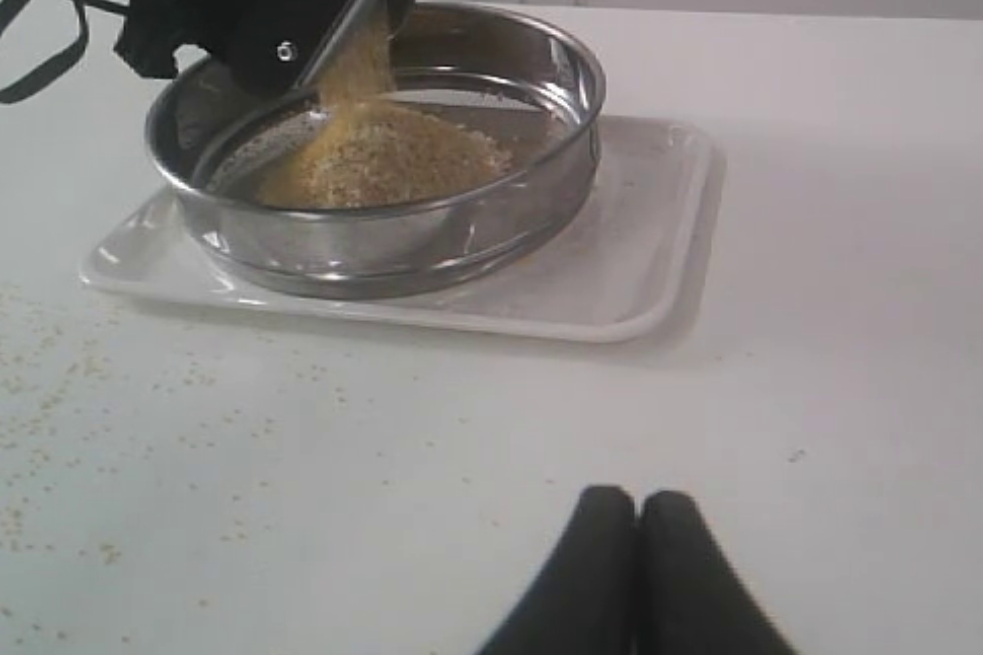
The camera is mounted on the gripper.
For the fingers to line up with the tray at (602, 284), the hand should shift 0.5 inches to the left.
Moving straight along its axis, the tool tip reaches the level of the tray after 12.7 inches.
